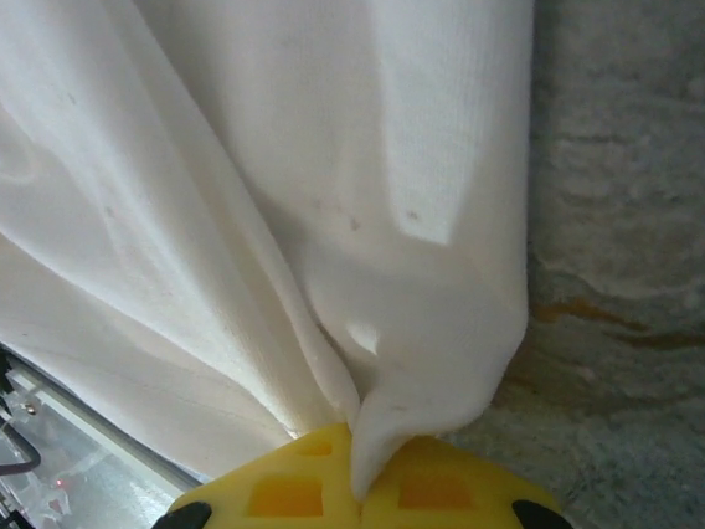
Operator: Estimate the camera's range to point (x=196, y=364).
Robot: I'd estimate 11.1 centimeters.
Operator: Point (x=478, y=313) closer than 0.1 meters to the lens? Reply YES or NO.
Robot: YES.
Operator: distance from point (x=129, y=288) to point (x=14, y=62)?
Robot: Approximately 5.1 centimeters.
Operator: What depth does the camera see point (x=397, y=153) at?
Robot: Estimated at 6.4 centimeters.
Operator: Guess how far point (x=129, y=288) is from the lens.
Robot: That's 10.6 centimeters.
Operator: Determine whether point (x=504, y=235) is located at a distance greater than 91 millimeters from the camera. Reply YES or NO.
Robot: NO.
